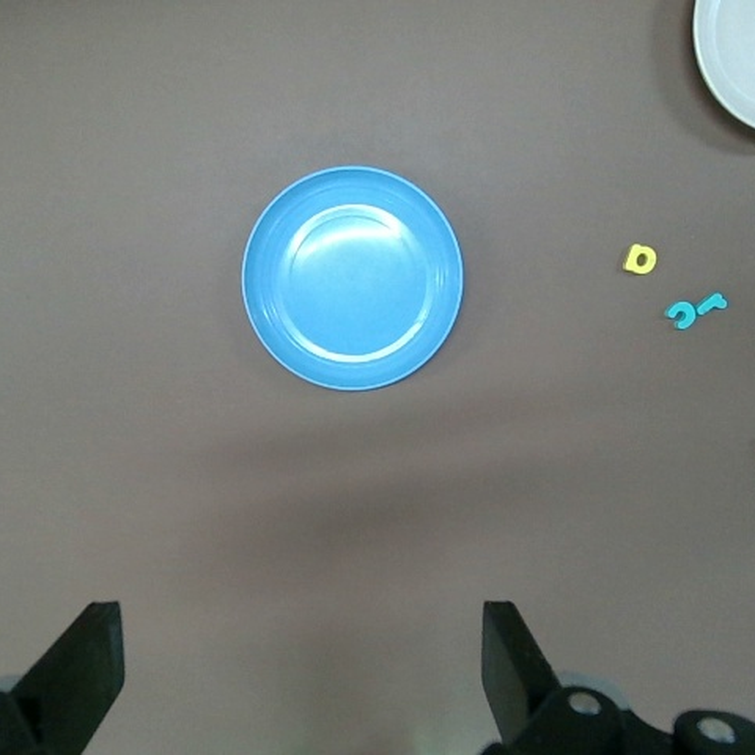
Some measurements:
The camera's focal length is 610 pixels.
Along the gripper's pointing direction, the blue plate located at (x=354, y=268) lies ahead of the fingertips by 411 mm.
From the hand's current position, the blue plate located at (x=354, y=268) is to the right.
